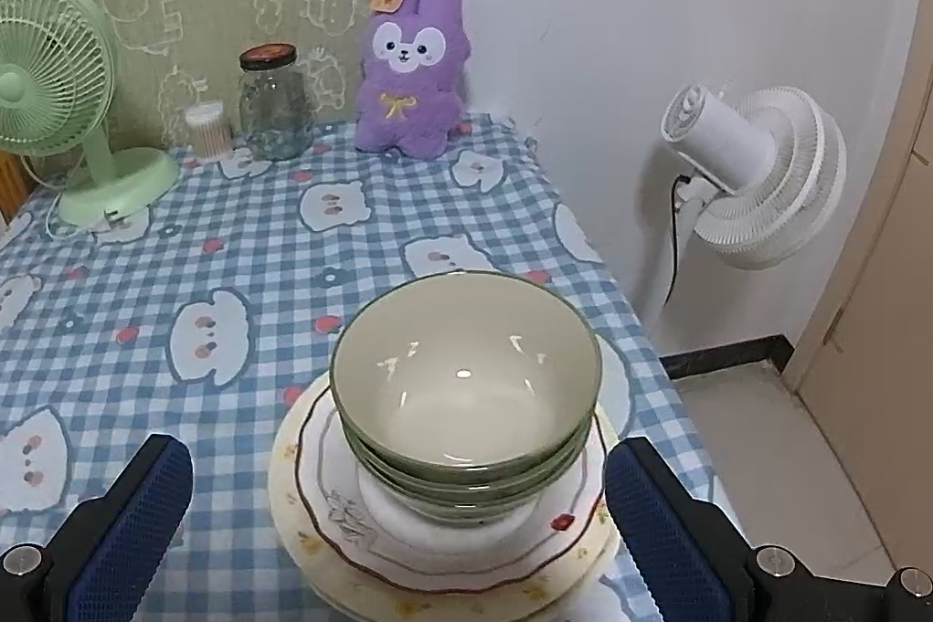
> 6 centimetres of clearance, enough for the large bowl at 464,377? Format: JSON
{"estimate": false}
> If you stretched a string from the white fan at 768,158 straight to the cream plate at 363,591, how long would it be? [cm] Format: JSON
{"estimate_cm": 74.1}
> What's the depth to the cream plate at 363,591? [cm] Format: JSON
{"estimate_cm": 25.4}
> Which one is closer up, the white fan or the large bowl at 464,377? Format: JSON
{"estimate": "large bowl"}
